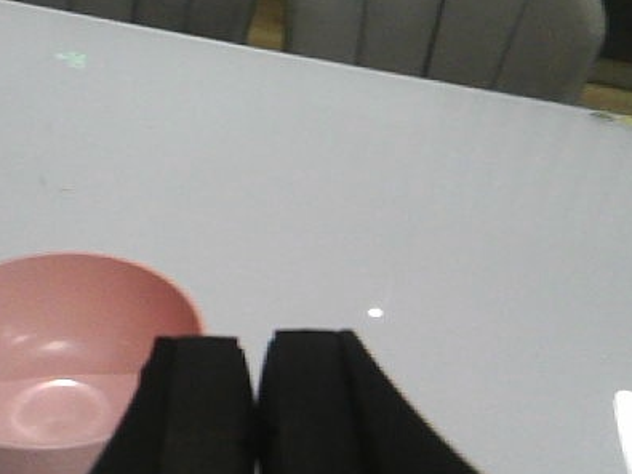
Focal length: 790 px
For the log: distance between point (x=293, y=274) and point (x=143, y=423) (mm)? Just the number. 443
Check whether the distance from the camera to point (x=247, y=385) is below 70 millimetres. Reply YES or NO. NO
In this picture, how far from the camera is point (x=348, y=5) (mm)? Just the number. 1243
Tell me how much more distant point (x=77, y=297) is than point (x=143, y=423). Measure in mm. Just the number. 321
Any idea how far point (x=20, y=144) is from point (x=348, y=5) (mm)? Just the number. 746
